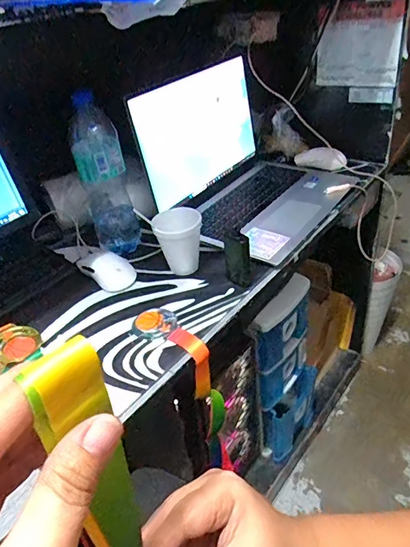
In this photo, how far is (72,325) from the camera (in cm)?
60.9

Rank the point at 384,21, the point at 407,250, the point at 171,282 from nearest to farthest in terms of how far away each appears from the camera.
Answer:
the point at 171,282, the point at 384,21, the point at 407,250

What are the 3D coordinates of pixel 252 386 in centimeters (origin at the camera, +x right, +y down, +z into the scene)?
(9.6, 23.0, 85.9)

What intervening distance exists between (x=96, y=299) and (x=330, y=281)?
0.712 m

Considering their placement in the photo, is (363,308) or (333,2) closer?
(333,2)

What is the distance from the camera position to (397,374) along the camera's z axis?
129.9 cm

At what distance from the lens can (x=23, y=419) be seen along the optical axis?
0.141 meters

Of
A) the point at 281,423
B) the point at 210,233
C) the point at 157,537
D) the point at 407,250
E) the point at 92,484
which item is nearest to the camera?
the point at 92,484

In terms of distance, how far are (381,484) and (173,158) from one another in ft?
3.030

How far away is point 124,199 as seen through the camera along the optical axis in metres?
0.759

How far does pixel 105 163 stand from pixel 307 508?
90.3cm

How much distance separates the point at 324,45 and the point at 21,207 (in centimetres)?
73.4

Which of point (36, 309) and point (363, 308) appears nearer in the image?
point (36, 309)

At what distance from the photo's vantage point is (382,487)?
1034 mm

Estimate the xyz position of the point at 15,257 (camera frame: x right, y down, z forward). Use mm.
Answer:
(-309, -26, 690)

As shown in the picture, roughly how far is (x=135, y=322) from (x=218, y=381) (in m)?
0.249

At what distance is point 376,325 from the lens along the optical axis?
127.3 cm

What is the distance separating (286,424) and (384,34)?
879 millimetres

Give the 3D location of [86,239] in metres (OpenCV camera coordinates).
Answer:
(-0.222, -0.064, 0.789)

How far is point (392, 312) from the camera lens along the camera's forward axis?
59.47 inches

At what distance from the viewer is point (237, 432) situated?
90.2 centimetres

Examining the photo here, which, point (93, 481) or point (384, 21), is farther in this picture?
point (384, 21)

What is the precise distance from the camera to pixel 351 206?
2.808ft
